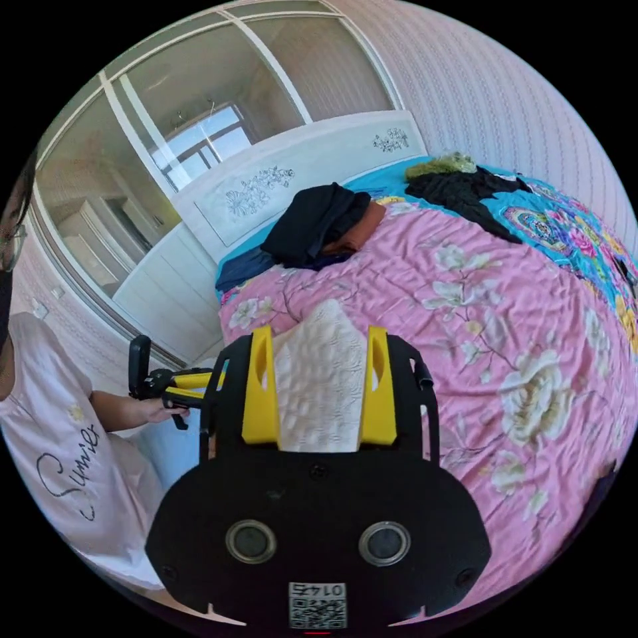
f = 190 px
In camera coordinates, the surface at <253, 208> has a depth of 0.910 meters.
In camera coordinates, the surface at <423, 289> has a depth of 0.361 meters.
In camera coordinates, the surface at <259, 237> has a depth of 0.922 meters.
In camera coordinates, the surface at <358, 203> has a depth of 0.535 meters.
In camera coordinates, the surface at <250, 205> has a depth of 0.893 meters.
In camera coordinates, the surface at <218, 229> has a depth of 0.897 meters.
